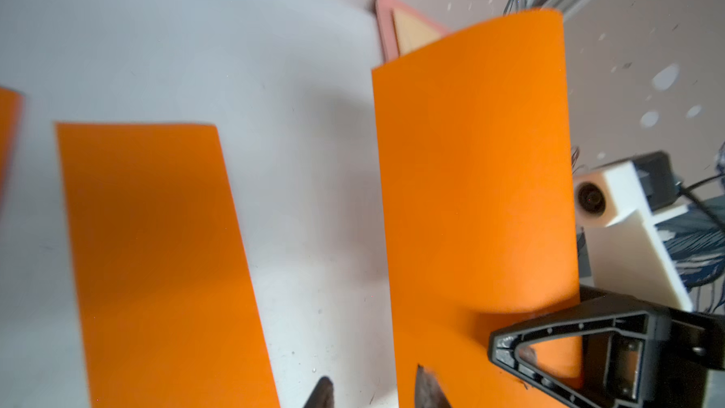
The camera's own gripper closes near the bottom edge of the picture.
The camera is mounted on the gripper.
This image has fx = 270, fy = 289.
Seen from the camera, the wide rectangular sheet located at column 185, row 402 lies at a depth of 195 mm.
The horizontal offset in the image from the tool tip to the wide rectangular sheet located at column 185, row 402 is 135 mm to the left.
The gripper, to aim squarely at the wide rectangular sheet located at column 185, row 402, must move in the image down.
